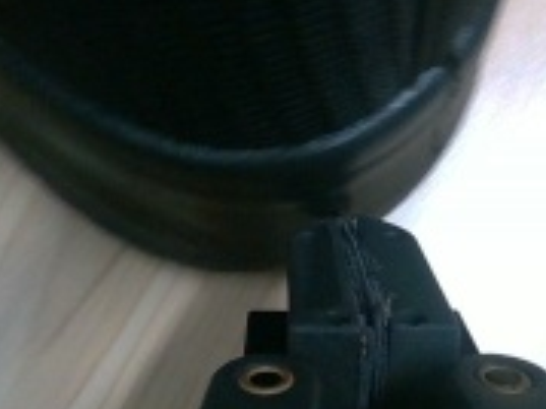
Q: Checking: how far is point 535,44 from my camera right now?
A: 0.143 metres
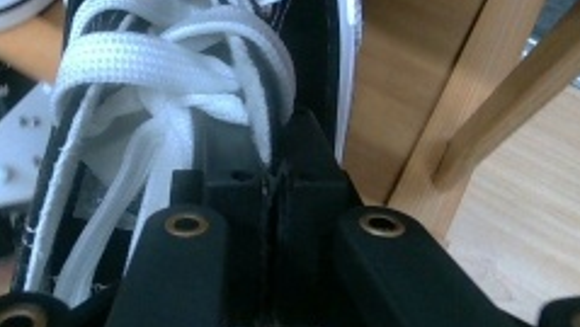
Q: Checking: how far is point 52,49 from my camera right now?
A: 0.188 metres
